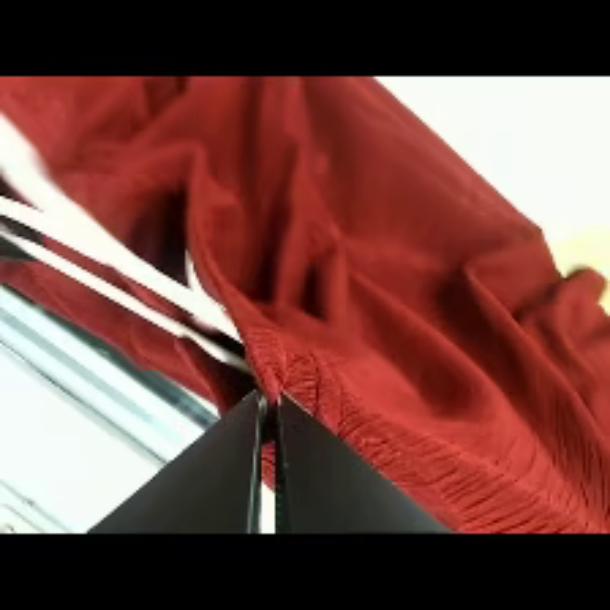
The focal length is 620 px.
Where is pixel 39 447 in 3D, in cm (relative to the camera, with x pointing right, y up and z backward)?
(-17.2, -8.6, -47.8)

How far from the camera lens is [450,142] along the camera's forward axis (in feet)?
1.392

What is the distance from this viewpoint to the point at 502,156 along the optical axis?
420 mm

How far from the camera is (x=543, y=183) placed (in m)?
0.418

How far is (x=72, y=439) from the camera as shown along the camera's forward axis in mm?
474

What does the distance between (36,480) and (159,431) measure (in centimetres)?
10.6

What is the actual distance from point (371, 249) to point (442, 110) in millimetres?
103

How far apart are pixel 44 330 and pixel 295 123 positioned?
23.7cm

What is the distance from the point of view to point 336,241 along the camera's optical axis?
0.440 metres

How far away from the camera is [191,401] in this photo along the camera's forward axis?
0.461m

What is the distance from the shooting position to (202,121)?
416mm

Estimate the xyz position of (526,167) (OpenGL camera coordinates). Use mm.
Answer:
(175, 112, -418)

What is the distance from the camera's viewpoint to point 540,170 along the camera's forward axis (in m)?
0.416

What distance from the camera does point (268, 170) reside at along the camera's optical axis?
429 mm

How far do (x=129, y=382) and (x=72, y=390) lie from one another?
45 mm

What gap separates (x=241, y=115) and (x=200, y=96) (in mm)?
30

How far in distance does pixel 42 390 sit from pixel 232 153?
226 millimetres

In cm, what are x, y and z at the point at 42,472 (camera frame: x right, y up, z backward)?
(-17.1, -10.5, -48.0)
